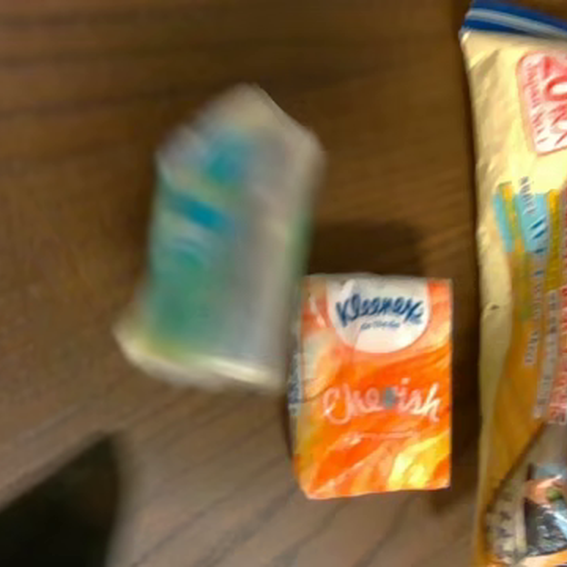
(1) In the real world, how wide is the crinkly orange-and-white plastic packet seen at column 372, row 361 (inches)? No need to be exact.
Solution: 2 inches
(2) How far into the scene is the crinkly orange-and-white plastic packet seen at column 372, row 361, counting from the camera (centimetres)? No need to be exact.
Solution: 17 centimetres
